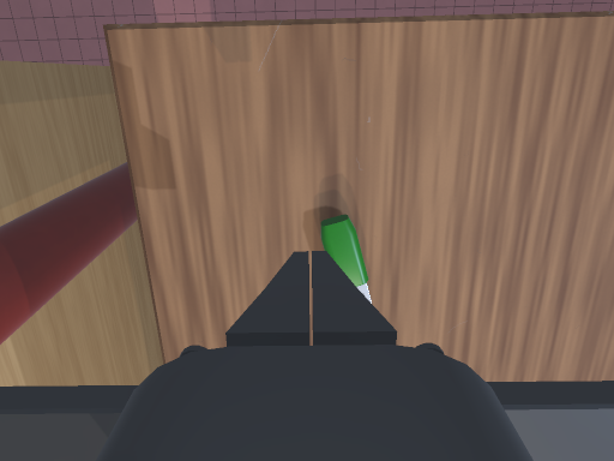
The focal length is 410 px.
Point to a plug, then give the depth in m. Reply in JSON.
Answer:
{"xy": [345, 250], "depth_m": 0.165}

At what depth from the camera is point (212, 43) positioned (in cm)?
14.7

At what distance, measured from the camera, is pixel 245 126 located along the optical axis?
157mm

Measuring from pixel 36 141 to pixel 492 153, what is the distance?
0.645m

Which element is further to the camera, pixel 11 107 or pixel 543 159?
pixel 11 107

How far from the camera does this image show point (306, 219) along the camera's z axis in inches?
6.73

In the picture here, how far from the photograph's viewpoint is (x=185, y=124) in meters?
0.156

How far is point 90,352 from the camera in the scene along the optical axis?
731 millimetres

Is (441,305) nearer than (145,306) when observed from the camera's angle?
Yes

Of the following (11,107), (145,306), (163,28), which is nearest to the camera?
(163,28)

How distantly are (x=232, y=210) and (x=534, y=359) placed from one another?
159 mm

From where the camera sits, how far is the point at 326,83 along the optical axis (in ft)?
0.501

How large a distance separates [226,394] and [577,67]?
6.73 inches

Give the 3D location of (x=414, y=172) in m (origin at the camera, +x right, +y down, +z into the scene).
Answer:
(0.043, -0.023, 0.165)

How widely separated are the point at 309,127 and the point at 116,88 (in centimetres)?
7.2

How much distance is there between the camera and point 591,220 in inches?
6.86

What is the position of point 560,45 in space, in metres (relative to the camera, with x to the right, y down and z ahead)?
(0.092, -0.067, 0.150)

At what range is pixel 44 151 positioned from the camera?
0.619 metres
